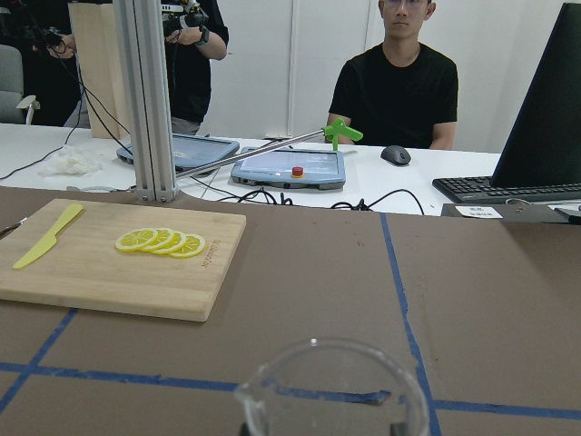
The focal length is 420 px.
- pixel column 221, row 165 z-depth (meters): 1.103
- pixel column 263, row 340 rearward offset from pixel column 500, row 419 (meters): 0.076
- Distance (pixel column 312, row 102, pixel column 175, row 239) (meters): 2.125
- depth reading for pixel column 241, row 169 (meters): 1.104
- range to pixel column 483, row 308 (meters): 0.533
